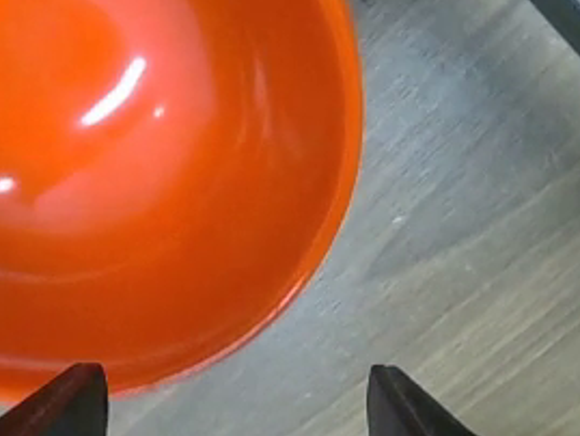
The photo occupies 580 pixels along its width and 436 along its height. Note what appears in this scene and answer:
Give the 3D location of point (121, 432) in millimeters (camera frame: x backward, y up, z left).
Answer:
(-254, -66, 52)

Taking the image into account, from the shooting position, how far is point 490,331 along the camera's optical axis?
0.243 meters

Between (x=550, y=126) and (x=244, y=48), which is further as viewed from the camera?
(x=550, y=126)

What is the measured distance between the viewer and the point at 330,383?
249 millimetres

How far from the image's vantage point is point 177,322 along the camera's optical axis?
17.3cm

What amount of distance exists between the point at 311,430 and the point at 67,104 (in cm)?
12.9

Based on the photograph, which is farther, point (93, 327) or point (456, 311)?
point (456, 311)

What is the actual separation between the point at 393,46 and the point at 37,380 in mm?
113

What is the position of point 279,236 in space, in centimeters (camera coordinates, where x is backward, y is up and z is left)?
(-16.4, -0.4, 0.2)

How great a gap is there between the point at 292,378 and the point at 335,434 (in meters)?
0.026

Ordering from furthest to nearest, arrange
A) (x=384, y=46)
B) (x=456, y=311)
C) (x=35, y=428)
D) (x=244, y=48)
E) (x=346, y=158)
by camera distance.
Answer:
(x=456, y=311), (x=384, y=46), (x=244, y=48), (x=346, y=158), (x=35, y=428)

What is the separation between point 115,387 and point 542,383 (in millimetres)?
140

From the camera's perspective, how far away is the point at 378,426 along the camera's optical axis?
0.134 meters

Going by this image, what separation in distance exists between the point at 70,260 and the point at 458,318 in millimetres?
114

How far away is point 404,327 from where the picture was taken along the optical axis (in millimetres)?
242

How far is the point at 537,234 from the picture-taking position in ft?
0.756

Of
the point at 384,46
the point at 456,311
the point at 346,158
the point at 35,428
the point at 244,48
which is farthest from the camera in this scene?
the point at 456,311

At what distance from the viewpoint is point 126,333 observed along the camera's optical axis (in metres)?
0.174

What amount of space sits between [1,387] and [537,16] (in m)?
0.148

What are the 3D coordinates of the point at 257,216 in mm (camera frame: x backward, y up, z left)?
(-171, 0, 7)

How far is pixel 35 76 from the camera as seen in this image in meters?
0.176

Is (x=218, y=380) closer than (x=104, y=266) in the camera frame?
No

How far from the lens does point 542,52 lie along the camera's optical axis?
0.209m
